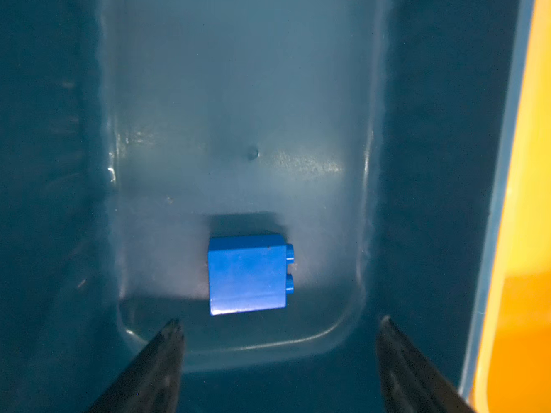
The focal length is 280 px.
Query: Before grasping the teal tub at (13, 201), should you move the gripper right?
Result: no
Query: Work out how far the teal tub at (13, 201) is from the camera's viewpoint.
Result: 3 inches
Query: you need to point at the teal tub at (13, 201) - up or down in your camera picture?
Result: up
